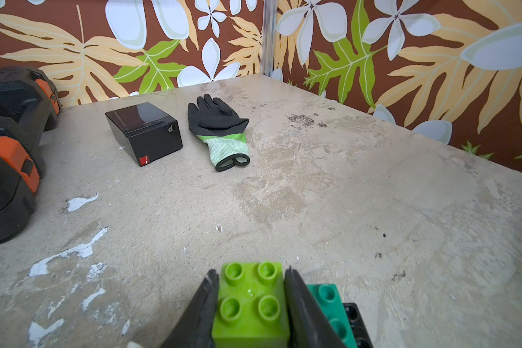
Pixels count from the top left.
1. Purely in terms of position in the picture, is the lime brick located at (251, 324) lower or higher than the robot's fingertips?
lower
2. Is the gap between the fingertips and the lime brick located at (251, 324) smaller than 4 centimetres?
yep
